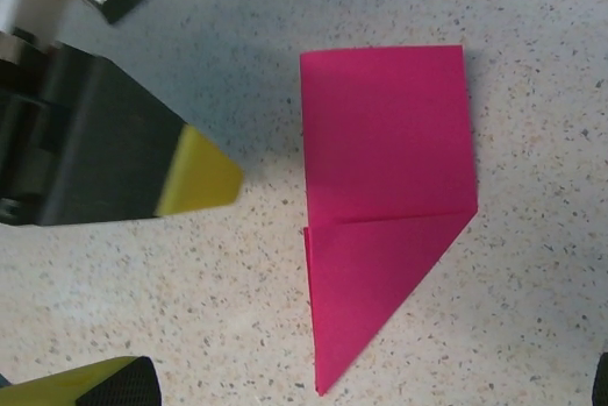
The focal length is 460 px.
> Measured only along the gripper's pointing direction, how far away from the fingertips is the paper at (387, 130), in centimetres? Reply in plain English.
The axial distance from the jaws to the paper at (387, 130) is 18.8 cm.
